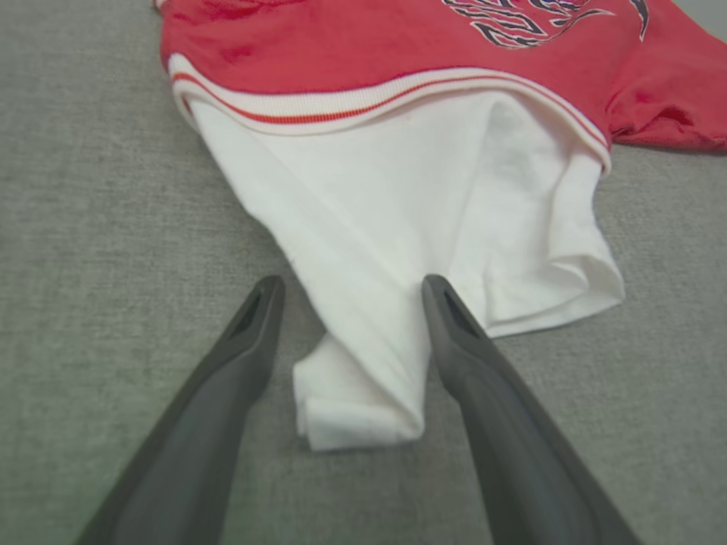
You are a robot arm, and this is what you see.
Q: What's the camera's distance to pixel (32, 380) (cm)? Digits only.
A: 7.7
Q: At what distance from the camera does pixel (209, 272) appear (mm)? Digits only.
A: 97
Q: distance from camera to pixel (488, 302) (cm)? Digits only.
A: 11.0
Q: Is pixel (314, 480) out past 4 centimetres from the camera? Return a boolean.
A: true
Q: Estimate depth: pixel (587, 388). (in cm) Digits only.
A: 10.3
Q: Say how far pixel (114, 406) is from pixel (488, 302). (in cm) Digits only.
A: 10.0
